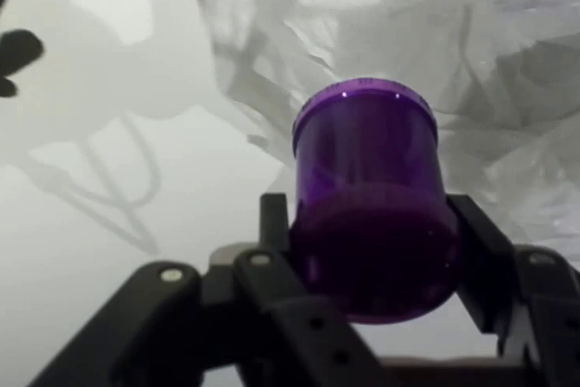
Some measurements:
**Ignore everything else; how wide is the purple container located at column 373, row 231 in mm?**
39 mm.

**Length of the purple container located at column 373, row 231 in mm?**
71 mm.

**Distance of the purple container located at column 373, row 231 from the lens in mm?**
138 mm.

